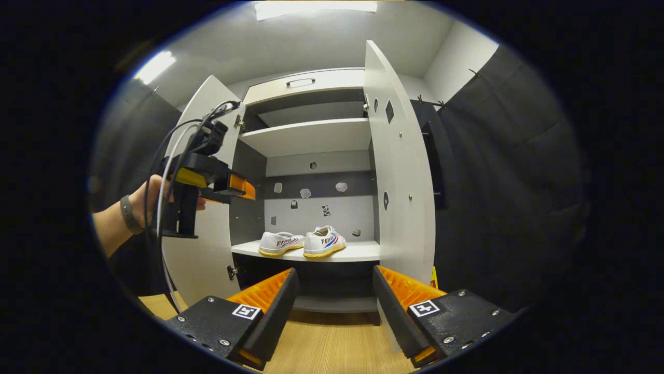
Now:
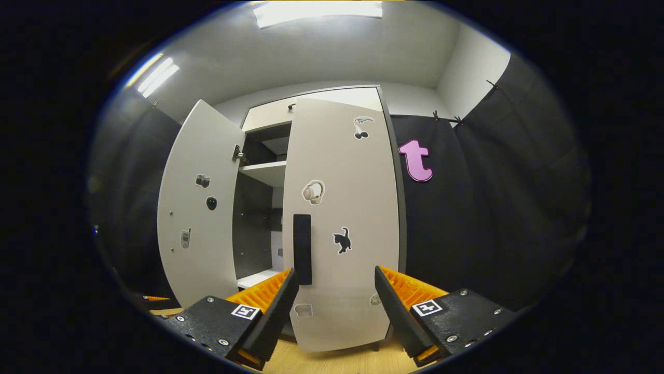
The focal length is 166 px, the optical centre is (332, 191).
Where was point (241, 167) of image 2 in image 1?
[241, 134]
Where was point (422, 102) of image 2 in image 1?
[409, 88]
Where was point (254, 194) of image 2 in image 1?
[250, 161]
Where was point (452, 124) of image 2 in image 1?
[436, 108]
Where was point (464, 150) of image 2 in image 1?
[447, 130]
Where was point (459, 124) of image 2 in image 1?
[442, 108]
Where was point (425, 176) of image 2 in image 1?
hidden
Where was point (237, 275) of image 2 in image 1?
[232, 242]
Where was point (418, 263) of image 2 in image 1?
hidden
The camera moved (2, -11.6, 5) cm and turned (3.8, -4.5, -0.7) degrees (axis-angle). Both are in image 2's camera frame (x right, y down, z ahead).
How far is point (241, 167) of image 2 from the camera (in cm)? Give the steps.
Same point in image 1: (241, 134)
Lens distortion: too large to triangulate
Estimated depth ≈ 52.4 cm
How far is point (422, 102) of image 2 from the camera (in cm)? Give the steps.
Same point in image 1: (409, 88)
Lens distortion: too large to triangulate
Estimated depth ≈ 149.3 cm
